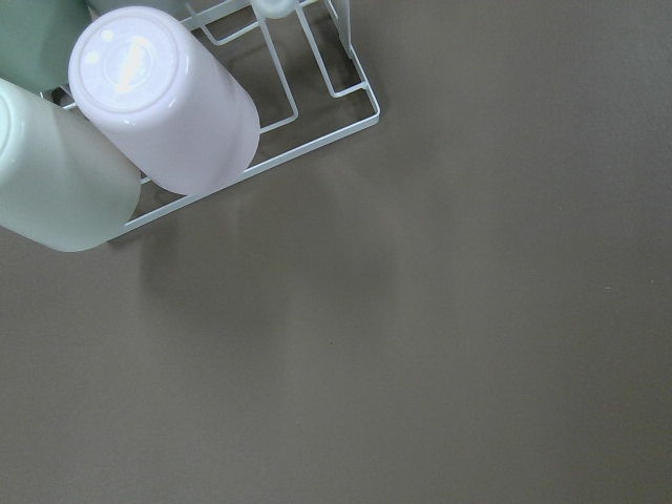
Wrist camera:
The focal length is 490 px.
1. What's the depth to pixel x=71, y=489?
34.4 cm
2. Estimate depth: pixel x=623, y=169.
35.5 cm
3. Pixel x=496, y=195 and pixel x=290, y=251: distance?
15.6 cm
4. Depth reading at pixel x=102, y=253?
36.3 cm
5. Please compute the straight-line distance between pixel x=102, y=253 and pixel x=562, y=475.
36.3 cm
6. Depth to pixel x=562, y=475, please.
33.3 cm
7. So is pixel x=290, y=251 further from the camera than 20 cm, would you say?
Yes
